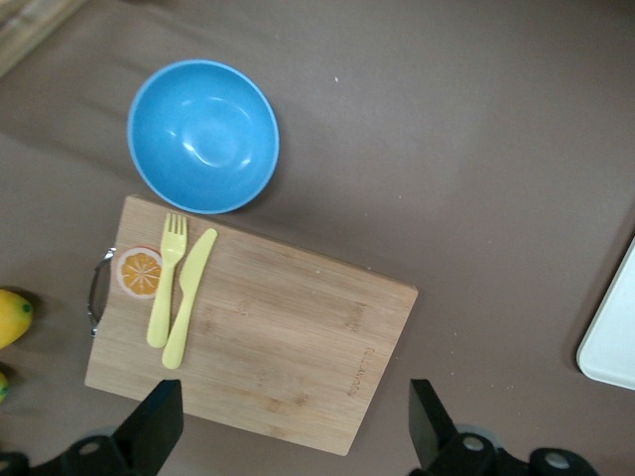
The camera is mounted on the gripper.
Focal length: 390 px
Input: What distance is there between the spot at pixel (311, 325) and the spot at pixel (226, 306)? Answer in centimeters. Digits only.
Output: 9.7
Input: Based on this photo, what's the distance between the spot at pixel (561, 428) and the spot at pixel (43, 356)? Answer in centimeters. Digits only.
Output: 65.6
Input: From this vantage point, how far off is the board seen at (268, 337)? Answer in centimeters. Digits only. If something is missing from the image, reply 'can't see it'.
Output: 43.9
